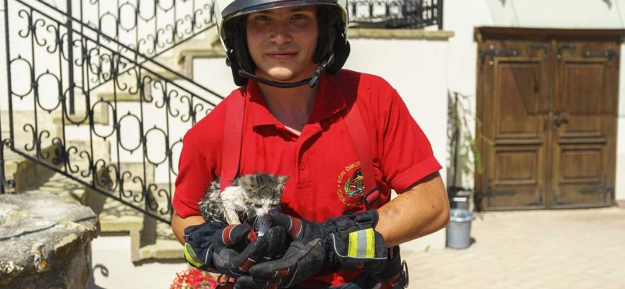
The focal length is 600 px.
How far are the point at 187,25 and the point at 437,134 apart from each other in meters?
3.80

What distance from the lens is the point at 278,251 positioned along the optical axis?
1683 millimetres

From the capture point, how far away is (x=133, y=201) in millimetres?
5562

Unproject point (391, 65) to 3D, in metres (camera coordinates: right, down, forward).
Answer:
(0.81, -0.81, 6.11)

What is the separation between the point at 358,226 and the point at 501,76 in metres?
6.92

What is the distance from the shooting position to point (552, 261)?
624cm

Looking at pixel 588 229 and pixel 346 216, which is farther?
pixel 588 229

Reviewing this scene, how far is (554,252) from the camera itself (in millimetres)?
6551

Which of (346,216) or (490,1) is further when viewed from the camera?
(490,1)

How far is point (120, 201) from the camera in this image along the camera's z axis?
5043mm

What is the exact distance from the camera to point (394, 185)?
1853 mm

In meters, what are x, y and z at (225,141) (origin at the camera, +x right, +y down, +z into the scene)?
(-0.27, -0.01, 1.86)

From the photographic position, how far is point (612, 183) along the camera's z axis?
8.72 m

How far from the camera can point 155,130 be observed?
597 centimetres

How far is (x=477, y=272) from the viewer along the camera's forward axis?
593cm

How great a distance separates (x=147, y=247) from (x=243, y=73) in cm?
335

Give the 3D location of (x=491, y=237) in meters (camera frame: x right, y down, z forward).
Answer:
(2.16, 1.12, 7.16)

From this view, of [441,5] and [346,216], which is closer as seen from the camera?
[346,216]

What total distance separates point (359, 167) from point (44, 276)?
1938 mm

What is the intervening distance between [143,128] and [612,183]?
677 cm

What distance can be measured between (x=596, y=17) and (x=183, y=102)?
6134mm

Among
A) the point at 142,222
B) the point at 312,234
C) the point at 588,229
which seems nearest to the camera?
the point at 312,234

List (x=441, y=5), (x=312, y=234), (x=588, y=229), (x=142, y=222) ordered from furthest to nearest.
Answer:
(x=588, y=229) → (x=441, y=5) → (x=142, y=222) → (x=312, y=234)
